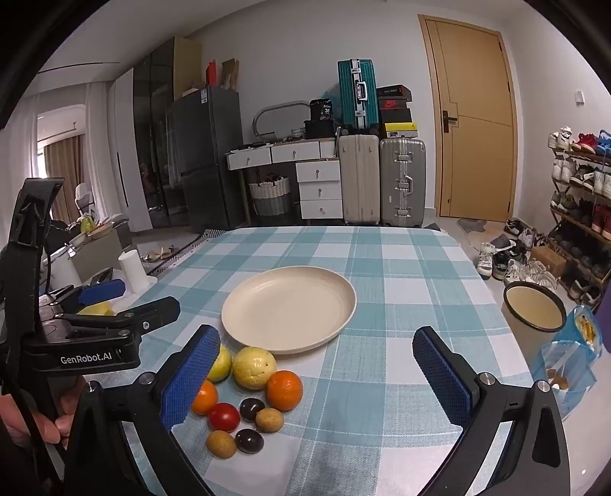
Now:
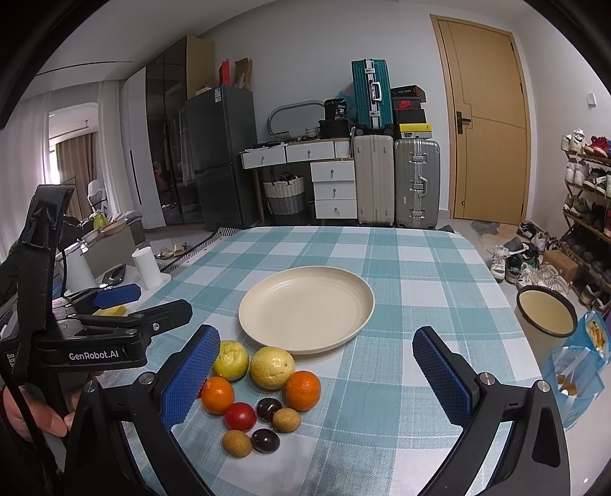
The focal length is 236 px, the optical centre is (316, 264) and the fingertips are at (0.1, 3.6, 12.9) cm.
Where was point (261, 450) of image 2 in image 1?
[245, 451]
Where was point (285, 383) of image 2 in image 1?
[266, 383]
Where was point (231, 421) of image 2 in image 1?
[215, 422]
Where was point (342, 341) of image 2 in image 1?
[324, 340]
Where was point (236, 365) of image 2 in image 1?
[219, 366]
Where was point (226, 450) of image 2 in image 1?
[211, 451]
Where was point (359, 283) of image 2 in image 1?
[342, 282]
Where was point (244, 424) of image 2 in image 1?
[228, 425]
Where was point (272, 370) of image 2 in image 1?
[253, 370]
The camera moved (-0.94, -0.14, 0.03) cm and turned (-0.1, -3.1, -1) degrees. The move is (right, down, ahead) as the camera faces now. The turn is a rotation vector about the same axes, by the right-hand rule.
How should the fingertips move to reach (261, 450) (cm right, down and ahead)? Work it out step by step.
Same point in image 1: (245, 451)
Lens distortion: too large to triangulate
Estimated depth ≈ 16.4 cm
Right of the camera ≈ -5.2 cm
Down from the camera ≈ 17.5 cm
Offset = (right, down, depth) − fingertips = (-5.2, 17.5, 16.4) − (0.1, 3.6, 12.9) = (-5.3, 13.9, 3.5) cm
Would the fingertips close on that exact spot? no
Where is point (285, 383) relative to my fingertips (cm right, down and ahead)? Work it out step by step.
Same point in image 1: (266, 383)
Lens distortion: too large to triangulate
Estimated depth ≈ 22.6 cm
Right of the camera ≈ -3.3 cm
Down from the camera ≈ 12.7 cm
Offset = (right, down, depth) − fingertips = (-3.3, 12.7, 22.6) − (0.1, 3.6, 12.9) = (-3.4, 9.1, 9.7) cm
Would the fingertips close on that exact spot? no
